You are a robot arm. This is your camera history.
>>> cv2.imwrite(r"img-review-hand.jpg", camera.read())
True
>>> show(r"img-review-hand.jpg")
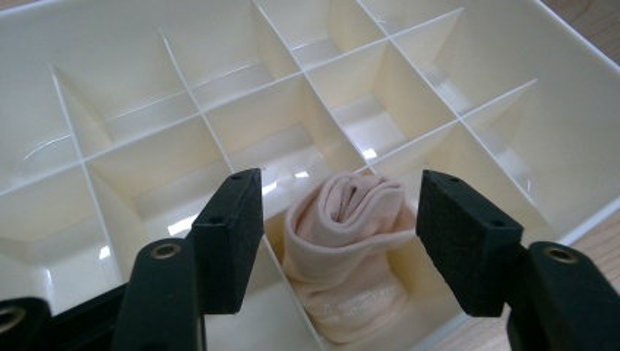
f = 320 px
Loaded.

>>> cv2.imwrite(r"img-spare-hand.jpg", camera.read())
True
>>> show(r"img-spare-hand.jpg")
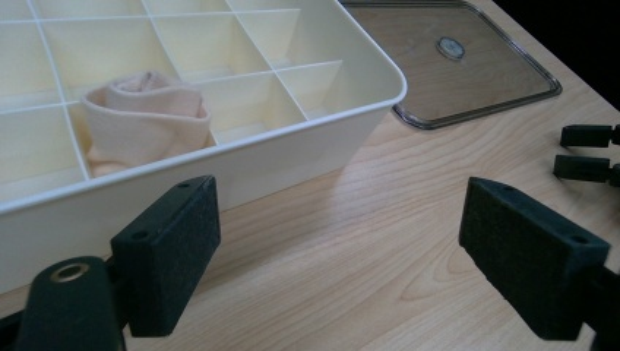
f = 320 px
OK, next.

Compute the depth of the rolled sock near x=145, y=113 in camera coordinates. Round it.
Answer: 14 centimetres
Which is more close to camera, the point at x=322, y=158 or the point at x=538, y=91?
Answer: The point at x=322, y=158
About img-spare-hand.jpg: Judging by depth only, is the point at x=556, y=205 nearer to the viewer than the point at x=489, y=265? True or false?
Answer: False
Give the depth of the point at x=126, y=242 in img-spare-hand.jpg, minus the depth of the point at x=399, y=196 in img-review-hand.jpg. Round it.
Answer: -7 centimetres
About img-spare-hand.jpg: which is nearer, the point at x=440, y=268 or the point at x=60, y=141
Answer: The point at x=60, y=141
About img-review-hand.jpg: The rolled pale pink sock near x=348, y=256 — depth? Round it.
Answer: 12 centimetres
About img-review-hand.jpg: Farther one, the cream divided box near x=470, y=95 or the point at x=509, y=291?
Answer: The cream divided box near x=470, y=95
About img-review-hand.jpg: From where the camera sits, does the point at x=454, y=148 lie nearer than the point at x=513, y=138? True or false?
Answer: True
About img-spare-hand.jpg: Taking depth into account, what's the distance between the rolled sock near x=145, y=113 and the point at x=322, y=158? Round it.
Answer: 10 centimetres
